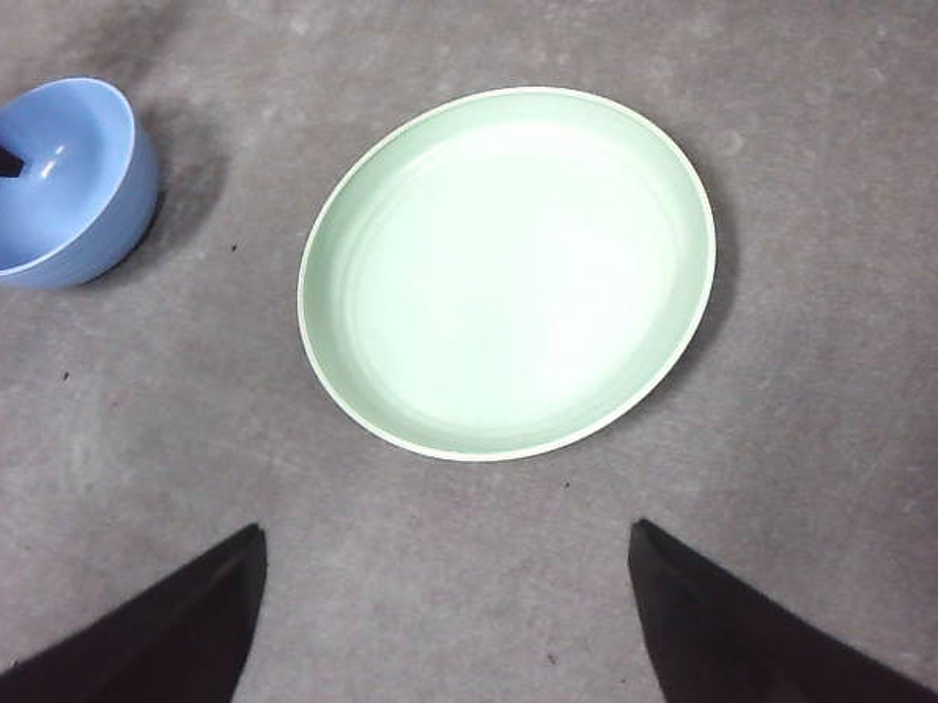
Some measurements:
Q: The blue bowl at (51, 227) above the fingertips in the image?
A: Yes.
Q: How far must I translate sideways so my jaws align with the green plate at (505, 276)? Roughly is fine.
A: From here, 3 centimeters to the right.
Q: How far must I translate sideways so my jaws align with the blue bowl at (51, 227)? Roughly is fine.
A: From here, 25 centimeters to the left.
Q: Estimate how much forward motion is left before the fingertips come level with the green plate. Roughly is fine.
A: 24 centimeters.
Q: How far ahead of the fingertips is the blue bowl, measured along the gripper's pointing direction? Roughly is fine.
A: Roughly 35 centimeters ahead of the tips.
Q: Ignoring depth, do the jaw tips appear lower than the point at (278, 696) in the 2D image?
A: No.
